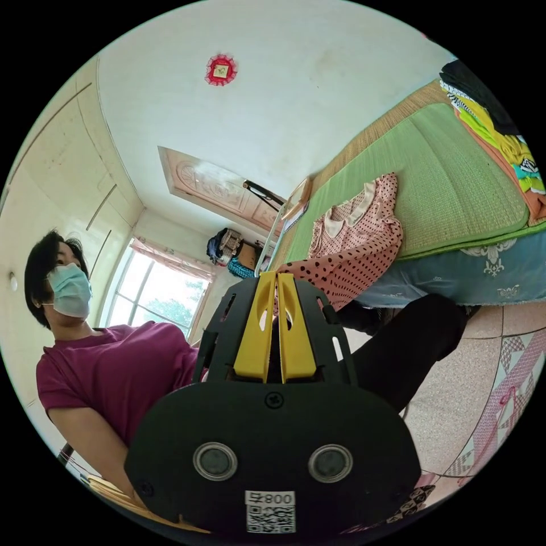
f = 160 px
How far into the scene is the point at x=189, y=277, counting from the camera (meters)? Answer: 3.421
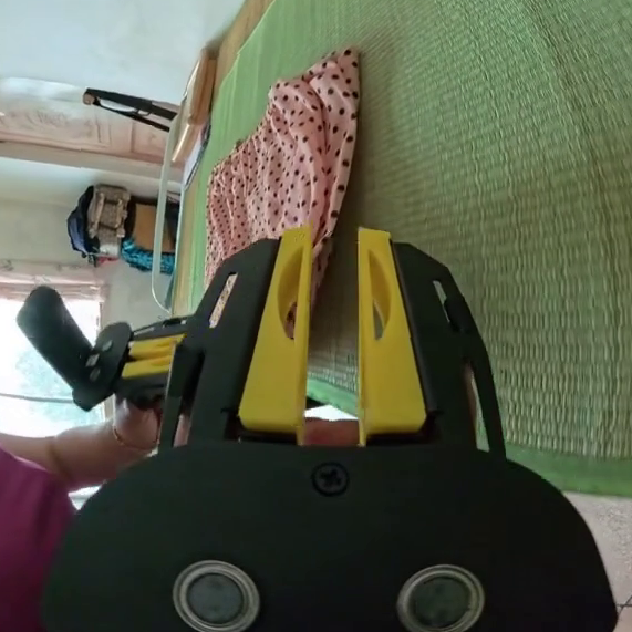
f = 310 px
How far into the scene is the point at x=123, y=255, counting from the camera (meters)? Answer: 2.636
